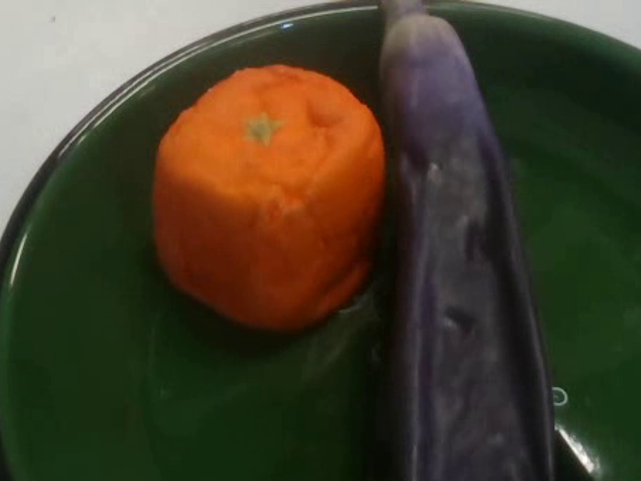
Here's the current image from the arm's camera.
* **the orange distance to camera:** 8.3 inches
* **estimated depth of the green plate:** 8.9 inches
* **the orange width across:** 2.4 inches
